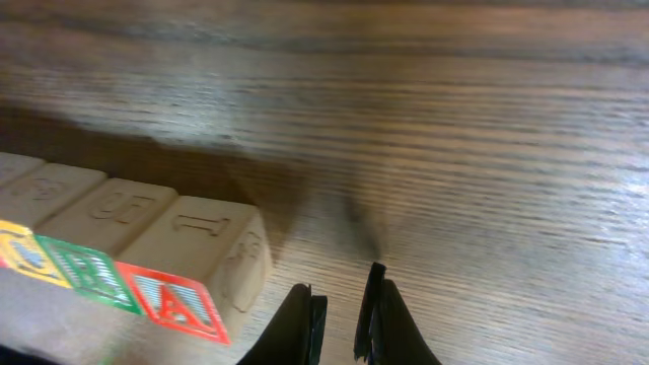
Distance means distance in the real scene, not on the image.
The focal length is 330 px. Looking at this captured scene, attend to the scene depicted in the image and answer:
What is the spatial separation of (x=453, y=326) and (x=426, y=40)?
0.296ft

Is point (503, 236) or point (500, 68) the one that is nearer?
point (500, 68)

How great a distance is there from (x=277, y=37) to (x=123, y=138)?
68mm

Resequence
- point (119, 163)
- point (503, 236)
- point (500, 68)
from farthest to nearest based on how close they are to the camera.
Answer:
point (119, 163) → point (503, 236) → point (500, 68)

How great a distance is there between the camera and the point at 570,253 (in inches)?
3.12

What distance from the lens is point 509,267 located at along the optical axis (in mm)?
87

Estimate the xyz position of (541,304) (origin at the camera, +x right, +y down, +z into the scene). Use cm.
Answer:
(6.1, 3.4, 9.1)

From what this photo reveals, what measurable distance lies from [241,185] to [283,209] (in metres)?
0.015

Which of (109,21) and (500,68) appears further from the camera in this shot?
(109,21)

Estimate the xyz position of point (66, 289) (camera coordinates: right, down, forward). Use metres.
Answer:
(-0.160, 0.068, 0.204)

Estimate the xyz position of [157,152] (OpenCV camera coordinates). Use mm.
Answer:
(-53, -9, 105)

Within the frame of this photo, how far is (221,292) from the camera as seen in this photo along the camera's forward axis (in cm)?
8.8

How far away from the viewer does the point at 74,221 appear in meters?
0.100

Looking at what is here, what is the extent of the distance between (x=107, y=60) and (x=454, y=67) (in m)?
0.091

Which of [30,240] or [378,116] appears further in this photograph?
[30,240]

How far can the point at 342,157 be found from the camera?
8.4 centimetres

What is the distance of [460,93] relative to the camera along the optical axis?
0.220 feet

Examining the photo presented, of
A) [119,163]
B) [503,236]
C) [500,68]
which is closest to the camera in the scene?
[500,68]

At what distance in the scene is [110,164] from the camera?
117 mm

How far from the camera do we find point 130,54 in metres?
0.087

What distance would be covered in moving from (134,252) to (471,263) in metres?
0.093

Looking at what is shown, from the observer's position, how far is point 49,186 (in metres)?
0.113

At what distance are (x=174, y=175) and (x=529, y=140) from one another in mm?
101
